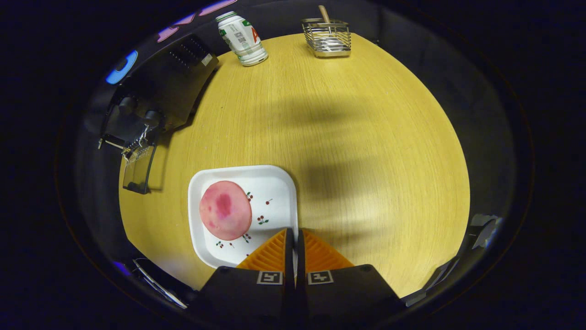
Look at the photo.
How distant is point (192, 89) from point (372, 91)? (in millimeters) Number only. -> 318
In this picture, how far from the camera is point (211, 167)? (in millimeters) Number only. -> 192
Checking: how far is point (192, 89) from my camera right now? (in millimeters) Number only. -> 195
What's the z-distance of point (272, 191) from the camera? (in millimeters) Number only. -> 164
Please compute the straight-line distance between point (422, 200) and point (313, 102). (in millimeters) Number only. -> 200
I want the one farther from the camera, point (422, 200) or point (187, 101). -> point (187, 101)
